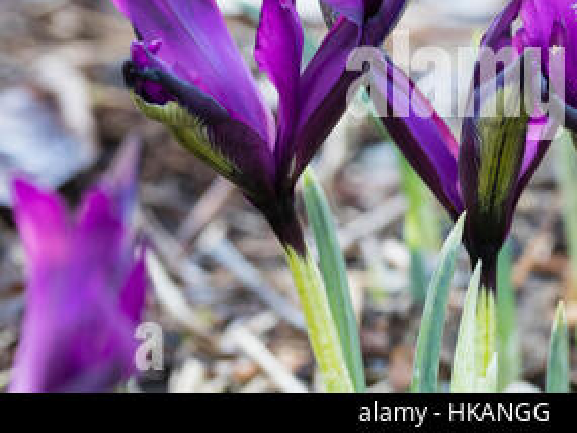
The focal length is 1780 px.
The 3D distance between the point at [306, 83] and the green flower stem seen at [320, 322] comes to 1.9 in.
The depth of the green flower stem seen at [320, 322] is 13.7 in.
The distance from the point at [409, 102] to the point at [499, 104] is 1.2 in.
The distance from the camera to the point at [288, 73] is 13.0 in.
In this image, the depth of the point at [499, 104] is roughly 12.2 in.
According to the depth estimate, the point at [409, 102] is 13.3 in from the camera.
